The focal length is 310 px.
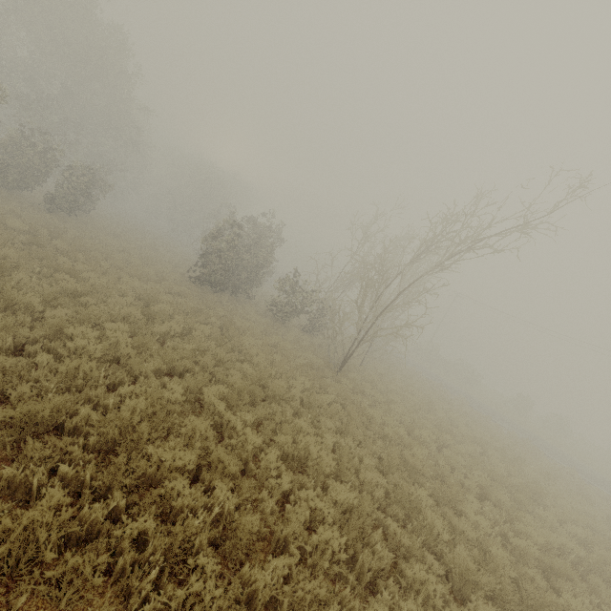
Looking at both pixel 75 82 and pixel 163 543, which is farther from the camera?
pixel 75 82

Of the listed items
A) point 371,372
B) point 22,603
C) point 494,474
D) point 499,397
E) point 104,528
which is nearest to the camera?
point 22,603

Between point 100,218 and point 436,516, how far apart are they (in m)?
34.7

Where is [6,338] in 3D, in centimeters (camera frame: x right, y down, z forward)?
(-576, 63, 588)

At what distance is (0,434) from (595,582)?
40.7ft

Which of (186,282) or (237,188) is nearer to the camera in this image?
(186,282)

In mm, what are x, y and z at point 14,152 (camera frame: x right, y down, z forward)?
(-18050, -9514, 18969)

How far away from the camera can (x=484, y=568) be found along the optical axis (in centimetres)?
622

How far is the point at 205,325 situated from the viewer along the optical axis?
40.9 feet

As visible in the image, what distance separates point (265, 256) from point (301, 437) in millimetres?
17303

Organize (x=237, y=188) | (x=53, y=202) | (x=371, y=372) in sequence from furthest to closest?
(x=237, y=188)
(x=53, y=202)
(x=371, y=372)

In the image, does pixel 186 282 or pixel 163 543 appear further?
pixel 186 282

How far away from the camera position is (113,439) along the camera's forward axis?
4906mm

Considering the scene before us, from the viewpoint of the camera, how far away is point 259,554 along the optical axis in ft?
14.2

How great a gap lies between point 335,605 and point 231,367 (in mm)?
6941

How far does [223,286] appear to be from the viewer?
21484 millimetres

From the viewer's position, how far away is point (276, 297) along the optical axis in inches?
802

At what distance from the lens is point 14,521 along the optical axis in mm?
3318

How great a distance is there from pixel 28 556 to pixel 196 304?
12257mm
